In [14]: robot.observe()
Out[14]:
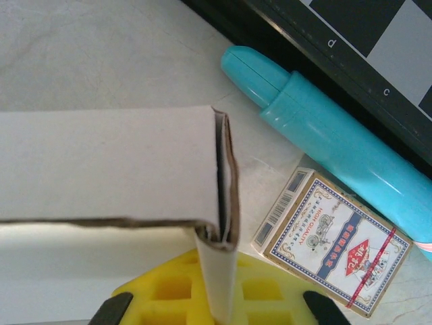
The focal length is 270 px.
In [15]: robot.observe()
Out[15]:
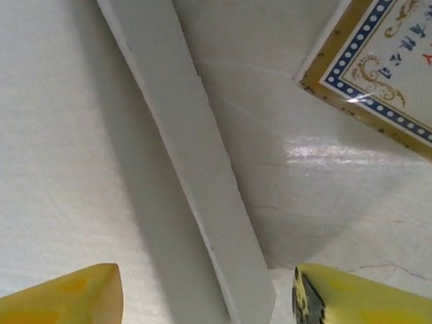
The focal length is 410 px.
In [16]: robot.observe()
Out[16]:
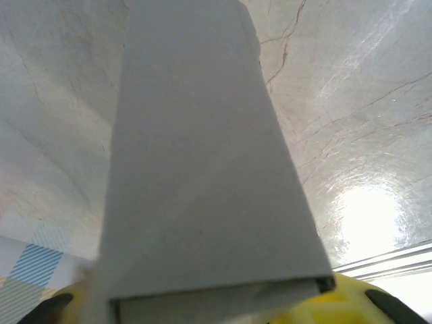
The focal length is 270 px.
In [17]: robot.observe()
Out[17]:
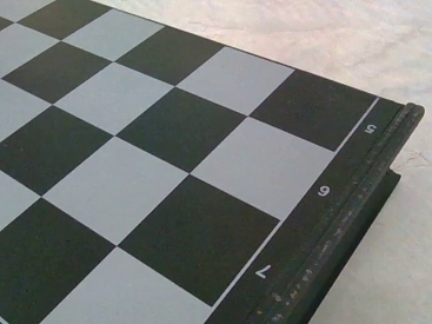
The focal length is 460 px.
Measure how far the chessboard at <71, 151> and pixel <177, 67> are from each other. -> I get 0.068 metres.
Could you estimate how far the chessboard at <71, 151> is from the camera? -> Roughly 0.189 metres from the viewpoint.
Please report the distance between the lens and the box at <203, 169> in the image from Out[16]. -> Close to 0.066 metres.
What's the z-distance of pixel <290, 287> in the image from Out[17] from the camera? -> I'd say 0.138 metres.
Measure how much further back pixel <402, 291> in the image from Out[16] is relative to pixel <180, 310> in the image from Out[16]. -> About 0.349 metres.
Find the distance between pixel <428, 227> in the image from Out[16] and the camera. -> Estimated at 0.247 metres.
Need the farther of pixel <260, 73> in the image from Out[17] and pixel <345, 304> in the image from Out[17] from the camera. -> pixel <260, 73> in the image from Out[17]
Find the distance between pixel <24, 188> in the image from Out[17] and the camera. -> It's roughly 0.175 metres from the lens.
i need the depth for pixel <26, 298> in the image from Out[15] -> Somewhere near 0.075 metres.
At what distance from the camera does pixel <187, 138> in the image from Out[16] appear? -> Estimated at 0.071 metres.
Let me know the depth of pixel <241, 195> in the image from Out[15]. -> 0.134 metres, roughly.
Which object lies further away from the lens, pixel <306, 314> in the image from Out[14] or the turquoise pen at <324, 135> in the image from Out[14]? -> The turquoise pen at <324, 135> in the image from Out[14] sits farther back.
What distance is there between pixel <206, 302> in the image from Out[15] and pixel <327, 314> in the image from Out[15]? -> About 0.054 metres.
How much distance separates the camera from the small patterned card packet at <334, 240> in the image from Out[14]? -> About 0.161 metres.
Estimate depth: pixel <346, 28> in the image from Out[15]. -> It's about 0.075 metres away.
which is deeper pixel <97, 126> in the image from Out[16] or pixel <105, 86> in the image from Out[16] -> Pixel <97, 126> in the image from Out[16] is farther.
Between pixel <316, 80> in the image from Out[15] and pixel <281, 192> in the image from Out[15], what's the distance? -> Roughly 0.051 metres in a straight line.
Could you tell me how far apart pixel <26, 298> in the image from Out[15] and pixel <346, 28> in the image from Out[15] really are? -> My estimate is 0.077 metres.
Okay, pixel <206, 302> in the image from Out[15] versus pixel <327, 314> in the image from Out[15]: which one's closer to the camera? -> That would be pixel <327, 314> in the image from Out[15].
